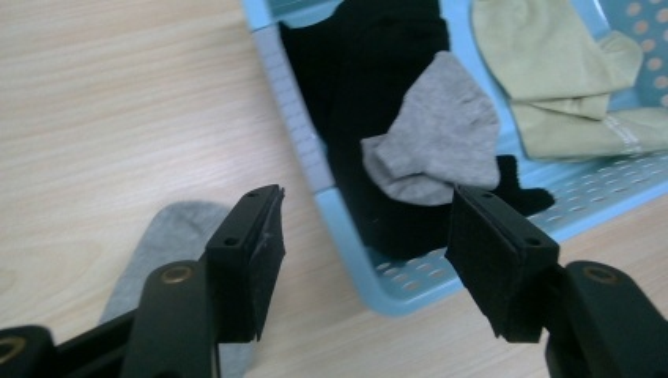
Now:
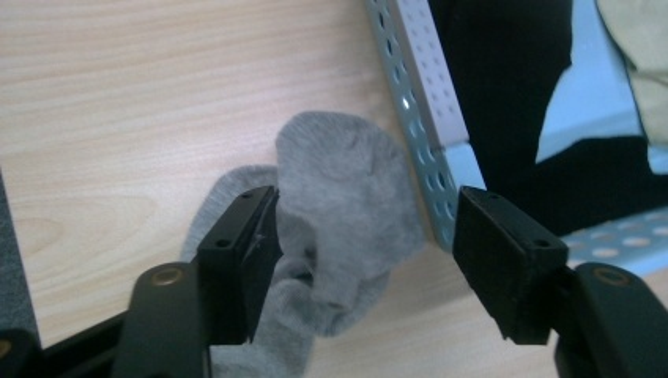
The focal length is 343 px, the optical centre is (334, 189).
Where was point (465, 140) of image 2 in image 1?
[332, 186]
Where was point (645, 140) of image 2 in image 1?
[522, 158]
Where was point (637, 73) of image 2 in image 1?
[512, 101]
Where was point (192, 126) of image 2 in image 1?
[129, 176]
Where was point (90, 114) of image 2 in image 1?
[35, 173]
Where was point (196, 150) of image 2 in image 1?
[134, 197]
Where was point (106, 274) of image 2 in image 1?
[58, 313]
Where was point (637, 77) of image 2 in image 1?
[514, 104]
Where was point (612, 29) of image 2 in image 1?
[490, 64]
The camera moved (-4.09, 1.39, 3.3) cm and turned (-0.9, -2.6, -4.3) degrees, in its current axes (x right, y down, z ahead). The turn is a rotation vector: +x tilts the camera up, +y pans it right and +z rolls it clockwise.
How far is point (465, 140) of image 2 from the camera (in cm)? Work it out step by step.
Match in image 1: (332, 186)
Lens distortion: small
With the camera's turn undone = (332, 186) rotated by (0.9, 2.6, 4.3) degrees = (348, 181)
Shift in x = 348 - 465 = -117 px
Pixels from centre = 348 - 334 = 14 px
Depth = (focal length * move right - pixels from centre * move ahead) / shift = (343 * (-4.09) - 14 * 3.3) / (-117) = (-1402.87 - 46.2) / (-117) = -1449.07 / (-117) = 12.4 cm
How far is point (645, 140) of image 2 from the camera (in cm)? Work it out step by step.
Match in image 1: (522, 158)
Lens distortion: small
With the camera's turn undone = (522, 158) rotated by (0.9, 2.6, 4.3) degrees = (545, 167)
Shift in x = 545 - 645 = -100 px
Pixels from centre = 545 - 334 = 211 px
Depth = (focal length * move right - pixels from centre * move ahead) / shift = (343 * (-4.09) - 211 * 3.3) / (-100) = (-1402.87 - 696.3) / (-100) = -2099.17 / (-100) = 21.0 cm
